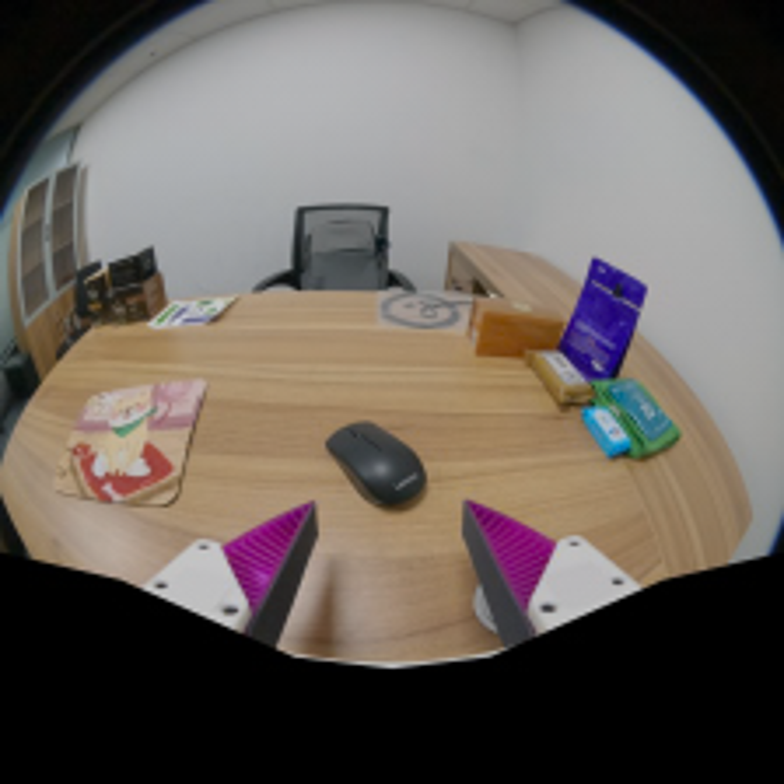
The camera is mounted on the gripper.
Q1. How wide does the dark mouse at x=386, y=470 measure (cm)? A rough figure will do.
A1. I'd put it at 5 cm.

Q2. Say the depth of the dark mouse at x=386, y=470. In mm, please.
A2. Depth: 259 mm.

